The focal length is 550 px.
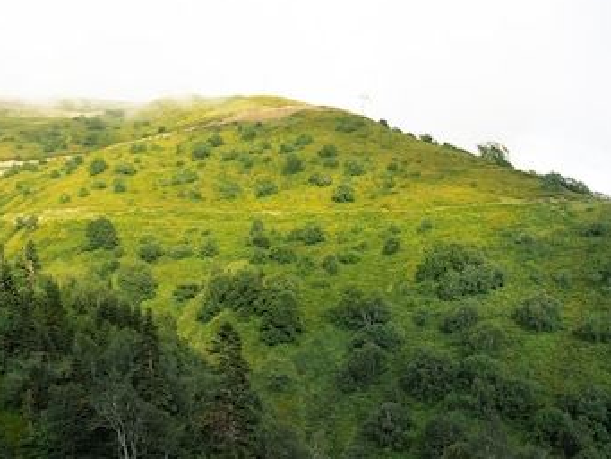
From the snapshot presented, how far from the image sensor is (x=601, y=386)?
165ft

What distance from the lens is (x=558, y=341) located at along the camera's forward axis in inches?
2331

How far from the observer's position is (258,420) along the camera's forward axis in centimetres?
3957

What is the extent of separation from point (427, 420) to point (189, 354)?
24.4m

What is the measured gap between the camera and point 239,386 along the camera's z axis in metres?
34.8

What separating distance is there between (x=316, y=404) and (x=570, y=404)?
26.0 m

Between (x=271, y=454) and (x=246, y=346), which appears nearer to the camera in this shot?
(x=271, y=454)

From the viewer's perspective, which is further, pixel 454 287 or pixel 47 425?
pixel 454 287

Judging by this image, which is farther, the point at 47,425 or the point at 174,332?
the point at 174,332

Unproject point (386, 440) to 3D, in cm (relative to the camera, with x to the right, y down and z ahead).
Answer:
(773, 2012, 5057)

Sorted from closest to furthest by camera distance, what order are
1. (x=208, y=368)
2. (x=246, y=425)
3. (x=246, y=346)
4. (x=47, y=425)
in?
1. (x=47, y=425)
2. (x=246, y=425)
3. (x=208, y=368)
4. (x=246, y=346)

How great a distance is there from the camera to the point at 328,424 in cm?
5609

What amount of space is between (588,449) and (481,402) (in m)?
10.9

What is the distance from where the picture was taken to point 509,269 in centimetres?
7581

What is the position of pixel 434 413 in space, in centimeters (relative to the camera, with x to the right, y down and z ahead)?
(1313, 1870, 5361)

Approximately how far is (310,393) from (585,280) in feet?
131

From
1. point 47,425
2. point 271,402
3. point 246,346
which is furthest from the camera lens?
point 246,346

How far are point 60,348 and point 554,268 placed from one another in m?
63.8

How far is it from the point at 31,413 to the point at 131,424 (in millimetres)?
5911

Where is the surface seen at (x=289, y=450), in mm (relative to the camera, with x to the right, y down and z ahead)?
(-1086, 16013, 38817)

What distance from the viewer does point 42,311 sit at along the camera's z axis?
42239 millimetres

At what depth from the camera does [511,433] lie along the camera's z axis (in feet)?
159

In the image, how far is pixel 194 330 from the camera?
2897 inches
